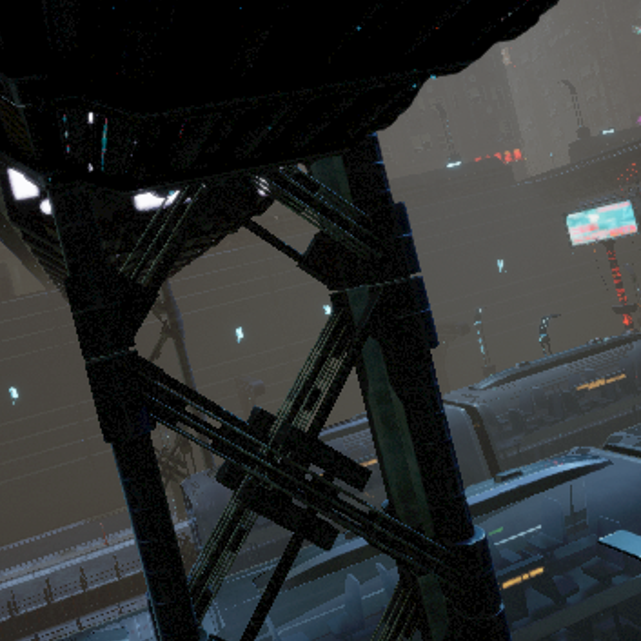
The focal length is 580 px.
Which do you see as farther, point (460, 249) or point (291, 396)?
point (460, 249)

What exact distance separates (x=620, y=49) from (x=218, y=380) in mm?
68951

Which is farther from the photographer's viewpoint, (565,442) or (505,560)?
(565,442)

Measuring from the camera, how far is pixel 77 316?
416cm

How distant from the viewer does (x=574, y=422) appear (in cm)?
1814

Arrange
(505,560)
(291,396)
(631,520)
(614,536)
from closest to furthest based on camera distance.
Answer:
(291,396), (614,536), (505,560), (631,520)

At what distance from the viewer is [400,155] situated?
161 ft

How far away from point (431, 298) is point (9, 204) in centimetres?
3280

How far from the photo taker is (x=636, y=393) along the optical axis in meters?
19.4

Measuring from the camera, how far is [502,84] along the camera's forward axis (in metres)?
53.5

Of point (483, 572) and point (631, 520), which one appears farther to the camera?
point (631, 520)

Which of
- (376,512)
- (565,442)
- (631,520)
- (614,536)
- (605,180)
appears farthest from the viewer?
(605,180)

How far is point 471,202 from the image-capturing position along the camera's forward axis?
125 feet

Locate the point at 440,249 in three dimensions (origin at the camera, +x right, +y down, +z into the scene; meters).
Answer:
(7.05, -4.41, 37.33)

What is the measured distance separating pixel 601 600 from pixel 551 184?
33549mm

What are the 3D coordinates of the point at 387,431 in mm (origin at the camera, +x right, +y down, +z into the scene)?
(626, 1107, 6058)

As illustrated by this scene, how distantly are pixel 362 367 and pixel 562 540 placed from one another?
23.7 ft

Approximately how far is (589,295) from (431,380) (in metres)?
39.7

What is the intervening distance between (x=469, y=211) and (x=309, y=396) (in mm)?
34343

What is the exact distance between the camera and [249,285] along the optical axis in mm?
32500

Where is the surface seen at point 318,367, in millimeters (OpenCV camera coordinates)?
(-59, 482, 6092)

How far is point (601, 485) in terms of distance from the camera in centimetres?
1198

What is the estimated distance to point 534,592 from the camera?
1068 cm
